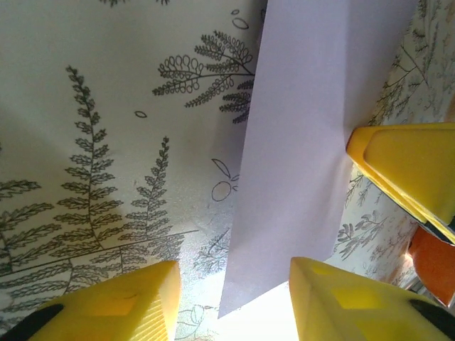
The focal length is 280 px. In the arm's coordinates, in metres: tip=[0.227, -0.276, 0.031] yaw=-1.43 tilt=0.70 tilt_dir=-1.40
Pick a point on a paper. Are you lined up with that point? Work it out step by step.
Paper: pixel (328, 52)
Where the gripper would land if lowered straight down: (206, 247)
Gap right in the image ≈ 0.060 m
Gap up in the image ≈ 0.067 m
Image right, in the arm's axes = (cos(yaw), sin(yaw)) = (cos(-1.43), sin(-1.43)) = (0.140, -0.990)
Image up, in the arm's axes = (-sin(yaw), cos(yaw)) = (0.990, 0.140)
Move = gap right × image right + gap up × image up = 0.060 × (0.140, -0.990) + 0.067 × (0.990, 0.140) = (0.075, -0.050) m
Goal = tip + move = (0.227, -0.276) + (0.075, -0.050) = (0.302, -0.326) m
Length of the move = √(0.075² + (-0.050)²) = 0.090 m
Lined up (within 0.02 m)? 0.090 ≥ 0.02, so no
